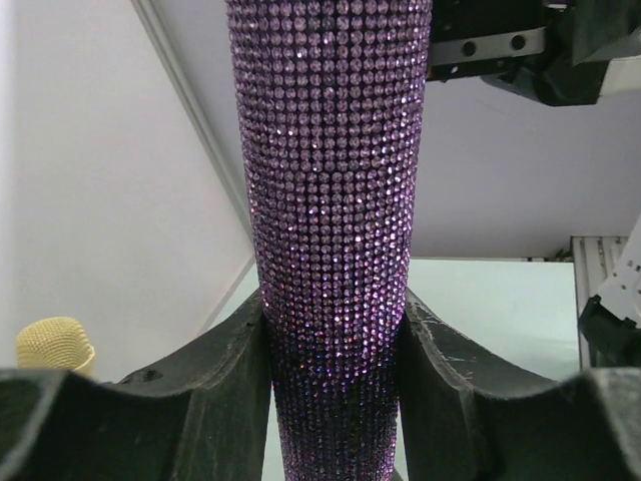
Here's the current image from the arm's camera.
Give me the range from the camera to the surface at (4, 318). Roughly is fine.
Close to 62 centimetres.
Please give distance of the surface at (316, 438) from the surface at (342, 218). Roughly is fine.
Roughly 7 centimetres in a straight line.
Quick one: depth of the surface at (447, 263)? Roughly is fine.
I'd estimate 87 centimetres.
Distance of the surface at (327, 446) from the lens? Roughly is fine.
About 12 centimetres from the camera.
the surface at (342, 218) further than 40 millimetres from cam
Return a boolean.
True
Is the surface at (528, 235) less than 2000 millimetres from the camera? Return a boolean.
True
